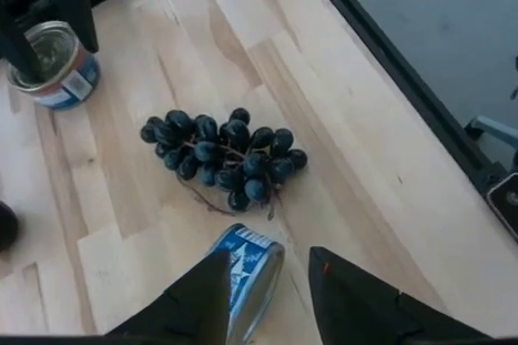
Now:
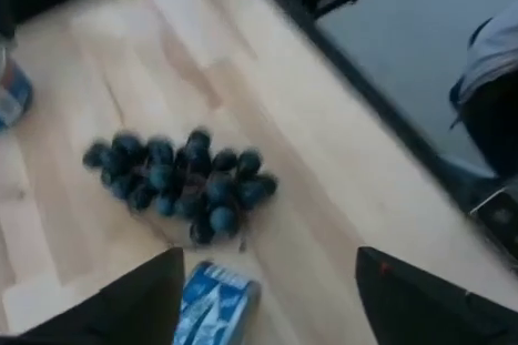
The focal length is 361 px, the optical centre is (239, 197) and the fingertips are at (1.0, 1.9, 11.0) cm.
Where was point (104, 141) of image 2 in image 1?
[158, 116]
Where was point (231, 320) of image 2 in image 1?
[253, 271]
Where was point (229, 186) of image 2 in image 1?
[261, 163]
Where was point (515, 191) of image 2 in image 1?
out of view
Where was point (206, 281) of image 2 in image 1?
[237, 239]
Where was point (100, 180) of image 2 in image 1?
[154, 151]
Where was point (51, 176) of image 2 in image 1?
[114, 146]
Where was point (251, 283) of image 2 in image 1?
[274, 244]
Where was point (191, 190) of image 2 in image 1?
[230, 163]
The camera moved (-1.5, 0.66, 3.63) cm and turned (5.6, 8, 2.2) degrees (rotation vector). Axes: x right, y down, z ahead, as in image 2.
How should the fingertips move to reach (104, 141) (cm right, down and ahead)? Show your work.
Same point in image 1: (158, 116)
Lens distortion: small
Without the rotation = (158, 116) rotated by (-5.6, -8, -2.2) degrees = (102, 154)
Parallax in y = 154 - 141 = 13 px
Pixels from centre = 154 - 197 = -43 px
Depth = (focal length × move down - pixels from centre × move ahead) / parallax = (361 × 0.66 - (-43) × 3.63) / 13 = (238.26 - (-156.09)) / 13 = 394.35 / 13 = 30.3 cm
Right of the camera = (x - centre x) × depth / focal length = (104 - 239) × 30.3 / 361 = -11.3 cm
Down from the camera = (y - centre y) × depth / focal length = (141 - 197) × 30.3 / 361 = -4.7 cm
Offset = (right, down, depth) - fingertips = (-11.3, -4.7, 30.3) - (1.0, 1.9, 11.0) = (-12.3, -6.6, 19.3) cm
Would closing now pinch that exact spot? no
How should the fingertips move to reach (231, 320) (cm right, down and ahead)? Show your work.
Same point in image 1: (253, 271)
Lens distortion: small
Without the rotation = (253, 271) rotated by (-5.6, -8, -2.2) degrees = (206, 309)
Parallax in x = 206 - 231 = -25 px
Pixels from centre = 206 - 239 = -33 px
Depth = (focal length × move right - pixels from centre × move ahead) / parallax = (361 × (-1.5) - (-33) × 3.63) / (-25) = (-541.5 - (-119.79)) / (-25) = -421.71 / (-25) = 16.9 cm
Right of the camera = (x - centre x) × depth / focal length = (231 - 239) × 16.9 / 361 = -0.4 cm
Down from the camera = (y - centre y) × depth / focal length = (320 - 197) × 16.9 / 361 = 5.8 cm
Offset = (right, down, depth) - fingertips = (-0.4, 5.8, 16.9) - (1.0, 1.9, 11.0) = (-1.4, 3.9, 5.9) cm
Would closing now pinch that exact spot? no
